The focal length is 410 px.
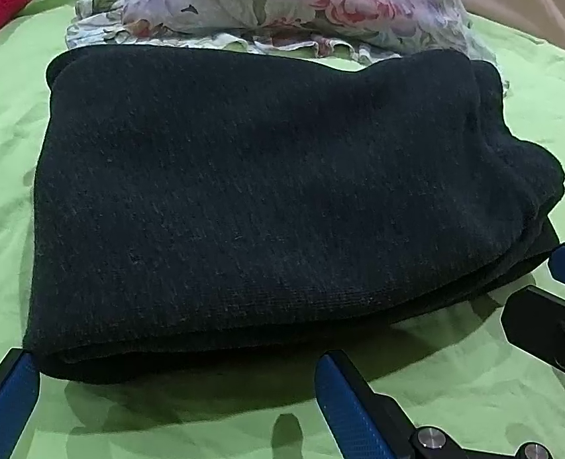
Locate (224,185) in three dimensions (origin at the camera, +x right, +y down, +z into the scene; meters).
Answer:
(-0.021, -0.016, 0.146)

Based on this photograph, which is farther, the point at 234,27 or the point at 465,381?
the point at 234,27

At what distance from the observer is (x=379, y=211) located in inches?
5.91

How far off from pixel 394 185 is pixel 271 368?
85mm

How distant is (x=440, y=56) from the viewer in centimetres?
19.1

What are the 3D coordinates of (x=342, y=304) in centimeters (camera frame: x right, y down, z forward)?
(2.0, 2.4, 13.0)

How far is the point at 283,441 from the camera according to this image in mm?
134

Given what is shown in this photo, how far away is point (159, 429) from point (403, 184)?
0.129m

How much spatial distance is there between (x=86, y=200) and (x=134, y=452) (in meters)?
0.090

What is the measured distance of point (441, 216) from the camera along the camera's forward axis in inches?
5.97

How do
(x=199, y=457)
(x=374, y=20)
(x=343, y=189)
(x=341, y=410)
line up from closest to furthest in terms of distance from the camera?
1. (x=341, y=410)
2. (x=199, y=457)
3. (x=343, y=189)
4. (x=374, y=20)

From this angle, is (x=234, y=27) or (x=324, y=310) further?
(x=234, y=27)

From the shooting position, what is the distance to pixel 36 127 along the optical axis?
244 millimetres

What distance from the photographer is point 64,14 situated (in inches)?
15.63

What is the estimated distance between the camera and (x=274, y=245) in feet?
0.444

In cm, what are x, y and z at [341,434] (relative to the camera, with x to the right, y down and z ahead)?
(1.8, 5.3, 9.8)

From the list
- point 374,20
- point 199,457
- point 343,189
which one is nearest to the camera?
point 199,457

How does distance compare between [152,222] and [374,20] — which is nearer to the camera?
[152,222]

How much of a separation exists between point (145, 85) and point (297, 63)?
7.2 cm

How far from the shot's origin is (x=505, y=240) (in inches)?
6.15

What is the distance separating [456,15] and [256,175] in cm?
41.8

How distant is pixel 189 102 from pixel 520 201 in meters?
0.156

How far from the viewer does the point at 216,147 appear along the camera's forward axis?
154 mm
